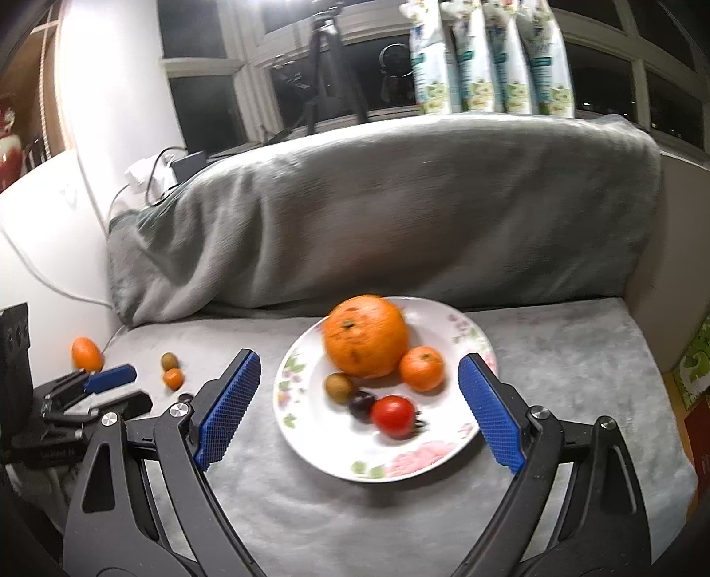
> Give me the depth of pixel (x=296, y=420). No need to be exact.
Roughly 19 centimeters.
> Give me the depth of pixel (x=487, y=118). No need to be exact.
Roughly 18 centimeters.
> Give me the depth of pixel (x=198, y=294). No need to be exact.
Roughly 34 centimeters.
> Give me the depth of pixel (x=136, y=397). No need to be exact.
Roughly 13 centimeters.
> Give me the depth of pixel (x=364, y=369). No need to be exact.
Roughly 21 centimeters.
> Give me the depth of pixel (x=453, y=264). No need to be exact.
Roughly 26 centimeters.
